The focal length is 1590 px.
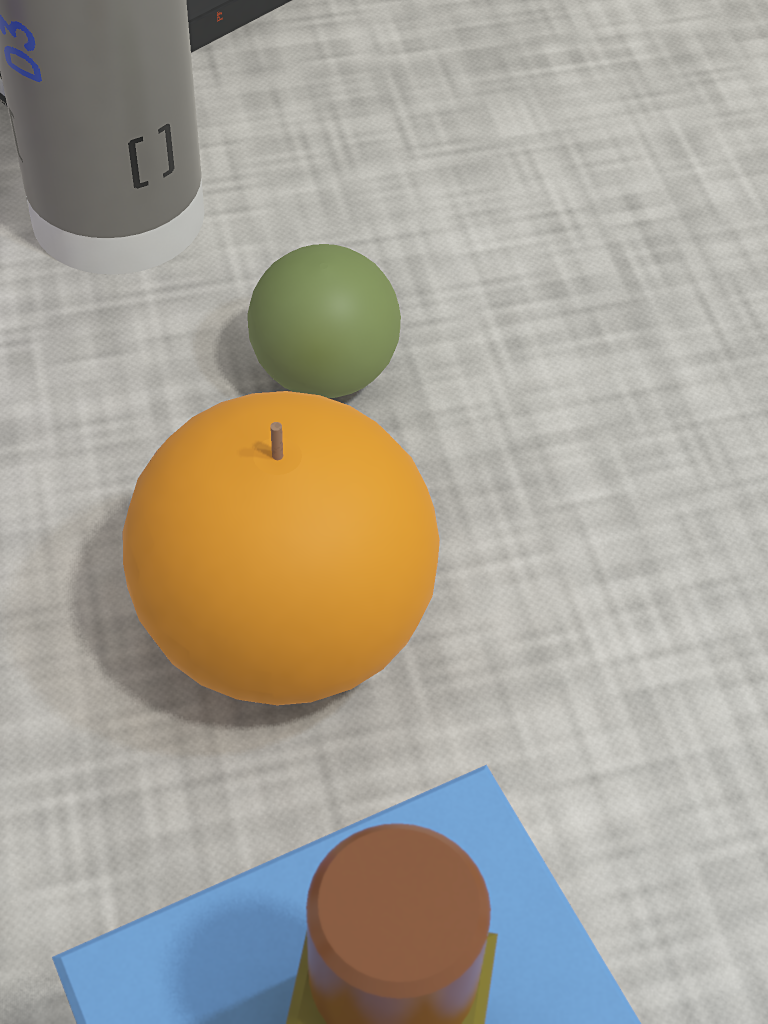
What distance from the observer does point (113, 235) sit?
0.470 m

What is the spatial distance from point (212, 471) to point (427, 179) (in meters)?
0.196

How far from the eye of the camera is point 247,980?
22.0 cm

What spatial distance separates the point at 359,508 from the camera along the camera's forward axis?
1.148 ft

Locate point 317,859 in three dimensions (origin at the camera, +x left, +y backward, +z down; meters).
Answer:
(0.010, -0.231, 0.051)

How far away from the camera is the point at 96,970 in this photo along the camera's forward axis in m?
0.220

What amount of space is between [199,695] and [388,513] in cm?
7.7

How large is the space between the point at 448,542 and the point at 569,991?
0.699ft

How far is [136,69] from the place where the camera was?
1.405 ft

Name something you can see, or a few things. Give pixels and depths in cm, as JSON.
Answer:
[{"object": "ball", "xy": [324, 321], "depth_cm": 42.2}]

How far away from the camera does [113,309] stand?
47.4 centimetres

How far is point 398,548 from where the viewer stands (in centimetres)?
35.4

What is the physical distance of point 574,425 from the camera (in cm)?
45.1

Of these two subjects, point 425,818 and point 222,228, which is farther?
point 222,228

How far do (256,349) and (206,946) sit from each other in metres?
0.239

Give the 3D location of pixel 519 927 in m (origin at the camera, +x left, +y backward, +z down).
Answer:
(-0.019, -0.226, 0.059)

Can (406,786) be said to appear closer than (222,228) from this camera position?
Yes

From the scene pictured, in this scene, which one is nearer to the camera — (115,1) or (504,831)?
(504,831)
